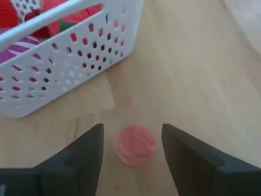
Query: How far does the round pink fruit near (135, 144) lie from the point of view of this shot, in inches? Round it.
Result: Relative to the camera, the round pink fruit near (135, 144) sits at a depth of 5 inches.
Query: Quick one: is the round pink fruit near (135, 144) under 0.6 inches wide? Yes or no?
Result: no
